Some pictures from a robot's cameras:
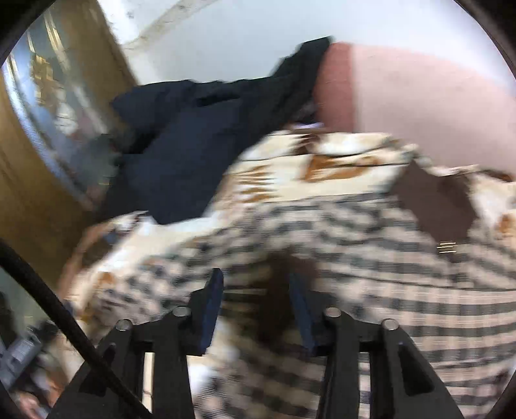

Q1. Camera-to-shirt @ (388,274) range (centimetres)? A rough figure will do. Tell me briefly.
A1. The distance between the lens and the shirt @ (388,274) is 16cm.

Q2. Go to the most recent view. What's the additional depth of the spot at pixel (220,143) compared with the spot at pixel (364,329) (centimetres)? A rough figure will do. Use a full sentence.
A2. Compared with the spot at pixel (364,329), the spot at pixel (220,143) is farther from the lens by 26cm.

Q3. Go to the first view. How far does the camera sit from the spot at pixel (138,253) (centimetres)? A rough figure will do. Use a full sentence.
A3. From where the picture was taken, the spot at pixel (138,253) is about 28cm away.

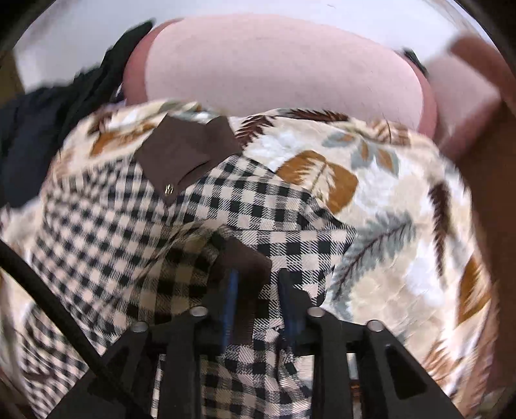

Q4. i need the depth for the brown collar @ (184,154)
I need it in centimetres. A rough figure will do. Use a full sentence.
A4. From where the picture was taken, the brown collar @ (184,154) is about 26cm away.

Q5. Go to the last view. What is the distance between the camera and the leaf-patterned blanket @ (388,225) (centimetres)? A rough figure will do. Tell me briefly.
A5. The leaf-patterned blanket @ (388,225) appears at a camera distance of 24cm.

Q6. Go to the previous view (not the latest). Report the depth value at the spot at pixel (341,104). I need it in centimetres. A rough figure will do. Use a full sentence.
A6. The spot at pixel (341,104) lies at roughly 33cm from the camera.

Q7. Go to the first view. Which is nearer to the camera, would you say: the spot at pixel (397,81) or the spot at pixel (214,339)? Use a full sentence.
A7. Between the spot at pixel (397,81) and the spot at pixel (214,339), the one that comes first in depth is the spot at pixel (214,339).

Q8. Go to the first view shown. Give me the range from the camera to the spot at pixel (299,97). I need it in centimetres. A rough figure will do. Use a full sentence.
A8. The camera is separated from the spot at pixel (299,97) by 37cm.

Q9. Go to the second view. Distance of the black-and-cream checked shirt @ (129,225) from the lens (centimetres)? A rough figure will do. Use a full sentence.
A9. Along the camera's viewing axis, the black-and-cream checked shirt @ (129,225) is 20cm out.

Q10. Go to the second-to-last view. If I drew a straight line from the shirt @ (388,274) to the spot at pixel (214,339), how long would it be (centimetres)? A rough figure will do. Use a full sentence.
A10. The distance from the shirt @ (388,274) to the spot at pixel (214,339) is 19cm.

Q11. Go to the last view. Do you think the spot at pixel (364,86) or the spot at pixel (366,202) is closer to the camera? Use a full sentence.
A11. Between the spot at pixel (364,86) and the spot at pixel (366,202), the one more in the foreground is the spot at pixel (366,202).

